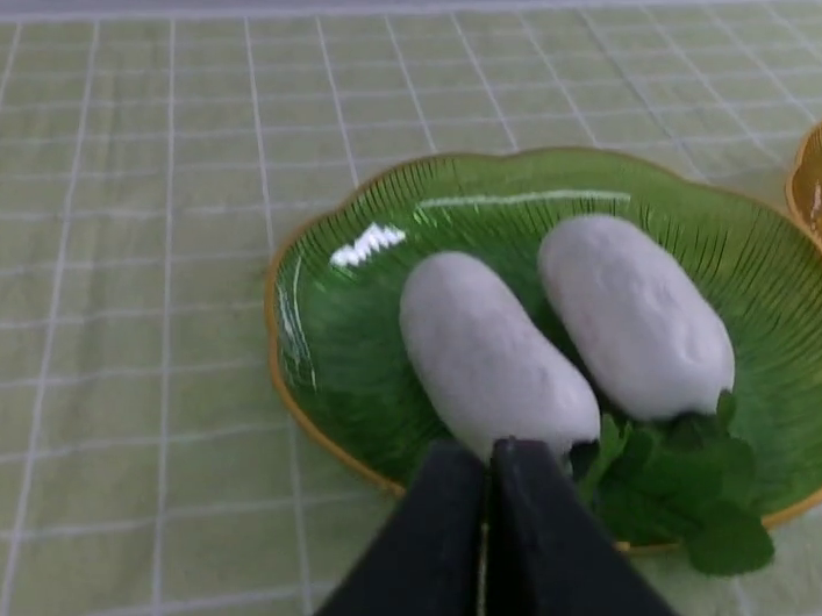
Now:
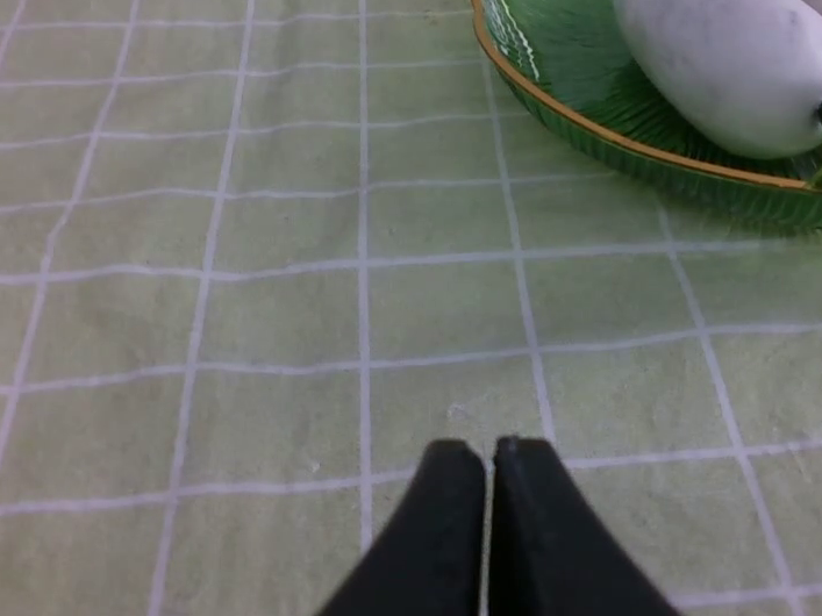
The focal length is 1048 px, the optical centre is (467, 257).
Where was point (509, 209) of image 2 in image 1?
[300, 538]
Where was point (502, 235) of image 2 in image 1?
[292, 567]
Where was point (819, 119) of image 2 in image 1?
[568, 462]
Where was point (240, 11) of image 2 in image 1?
[44, 308]
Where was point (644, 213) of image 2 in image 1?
hidden
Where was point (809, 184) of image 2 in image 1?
hidden
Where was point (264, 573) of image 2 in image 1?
out of view
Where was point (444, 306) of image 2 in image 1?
out of view
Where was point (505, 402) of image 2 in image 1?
out of view
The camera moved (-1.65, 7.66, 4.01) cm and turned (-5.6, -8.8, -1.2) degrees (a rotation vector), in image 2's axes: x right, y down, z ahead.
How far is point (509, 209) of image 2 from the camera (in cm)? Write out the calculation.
Match in image 1: (300, 538)
Lens distortion: small
Without the rotation = (300, 538) rotated by (5.6, 8.8, 1.2) degrees = (460, 426)
Parallax in y = 426 - 209 = 217 px
Pixels from centre = 426 - 257 = 169 px
Depth = (focal length * move down - pixels from centre * move ahead) / parallax = (1048 * 7.66 - 169 * 4.01) / 217 = (8027.68 - 677.69) / 217 = 7349.99 / 217 = 33.9 cm
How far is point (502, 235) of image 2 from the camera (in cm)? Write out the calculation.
Match in image 1: (292, 567)
Lens distortion: small
Without the rotation = (292, 567) rotated by (5.6, 8.8, 1.2) degrees = (452, 453)
Parallax in y = 453 - 235 = 218 px
Pixels from centre = 453 - 257 = 196 px
Depth = (focal length * move down - pixels from centre * move ahead) / parallax = (1048 * 7.66 - 196 * 4.01) / 218 = (8027.68 - 785.96) / 218 = 7241.72 / 218 = 33.2 cm
